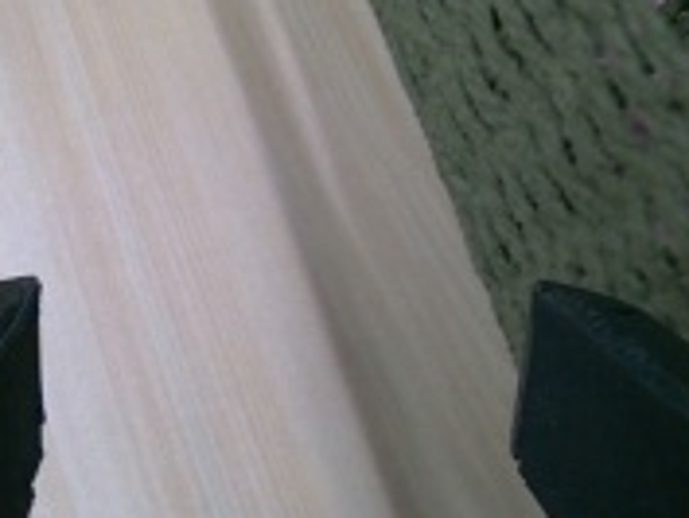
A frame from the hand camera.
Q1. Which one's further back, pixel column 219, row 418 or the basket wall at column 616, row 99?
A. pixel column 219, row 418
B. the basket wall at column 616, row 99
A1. A

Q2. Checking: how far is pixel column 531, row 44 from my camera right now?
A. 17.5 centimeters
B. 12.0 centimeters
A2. A

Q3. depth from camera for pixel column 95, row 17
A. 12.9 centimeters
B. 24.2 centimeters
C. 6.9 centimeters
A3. B

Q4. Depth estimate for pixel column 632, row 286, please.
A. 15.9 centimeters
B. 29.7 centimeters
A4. A

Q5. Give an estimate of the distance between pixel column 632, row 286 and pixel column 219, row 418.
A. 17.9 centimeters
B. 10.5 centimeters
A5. B

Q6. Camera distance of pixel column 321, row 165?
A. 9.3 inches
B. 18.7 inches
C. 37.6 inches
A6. A

